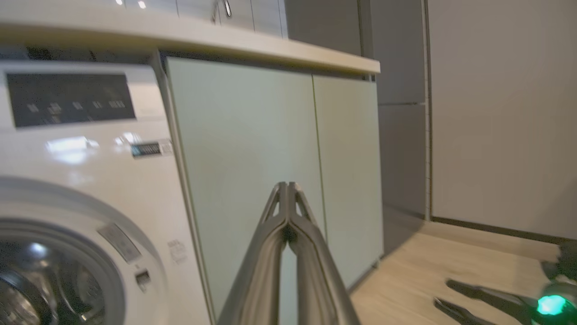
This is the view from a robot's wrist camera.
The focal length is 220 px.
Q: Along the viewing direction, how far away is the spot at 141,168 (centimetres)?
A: About 35.9 centimetres from the camera.
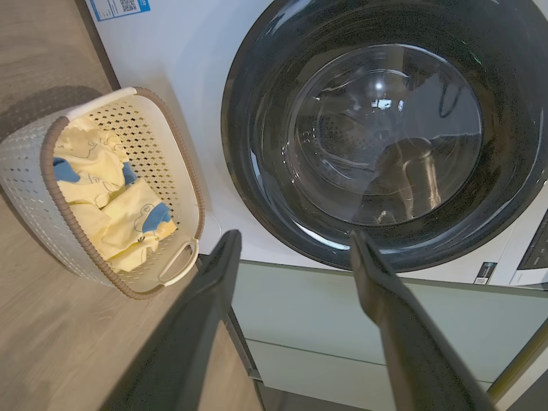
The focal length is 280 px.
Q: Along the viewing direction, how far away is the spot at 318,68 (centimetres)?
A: About 39.6 centimetres from the camera.
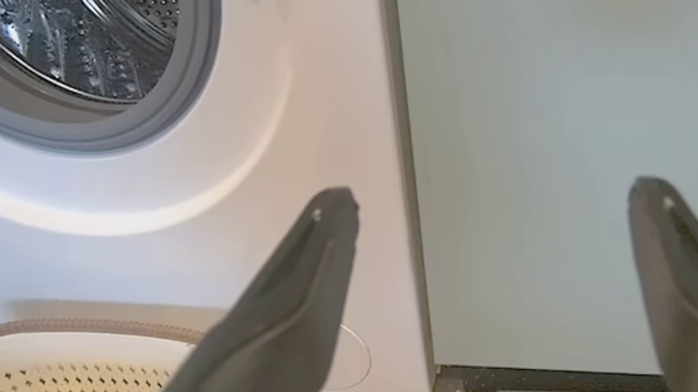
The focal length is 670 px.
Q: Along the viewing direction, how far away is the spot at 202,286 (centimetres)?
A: About 70.0 centimetres from the camera.
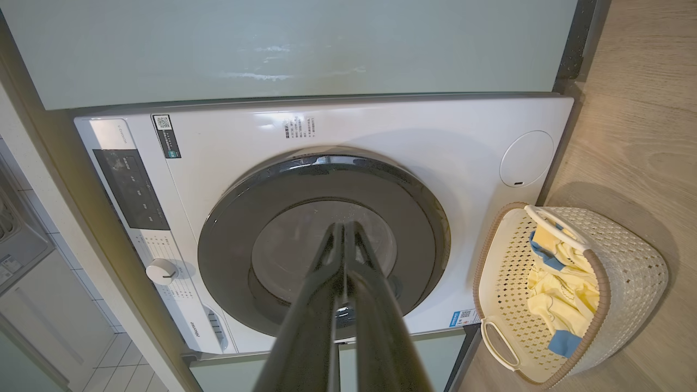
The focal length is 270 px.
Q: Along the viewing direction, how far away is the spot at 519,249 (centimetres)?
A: About 53.7 centimetres from the camera.
